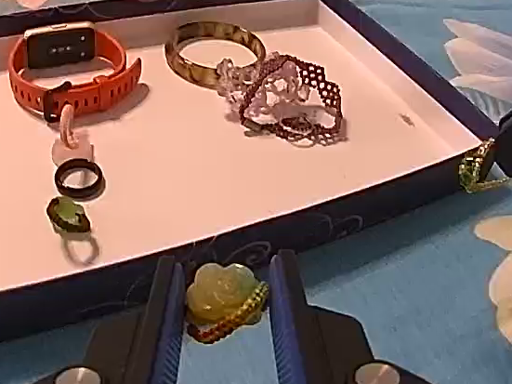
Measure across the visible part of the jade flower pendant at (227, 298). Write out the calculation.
Physical size ≈ 1.6 cm
Edges: (227, 266), (227, 337)
Size in pixels = 337 − 266 = 71 px
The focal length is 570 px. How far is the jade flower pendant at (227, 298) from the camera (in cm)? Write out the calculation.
Distance = focal length × physical size ÷ size in pixels = 570 × 1.6 ÷ 71 = 12.8 cm
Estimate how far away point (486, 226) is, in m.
0.265
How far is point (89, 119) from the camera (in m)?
0.291
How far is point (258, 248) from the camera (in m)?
0.221
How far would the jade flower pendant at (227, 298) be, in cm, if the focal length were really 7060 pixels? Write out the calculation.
Distance = focal length × physical size ÷ size in pixels = 7060 × 1.6 ÷ 71 = 159.1 cm
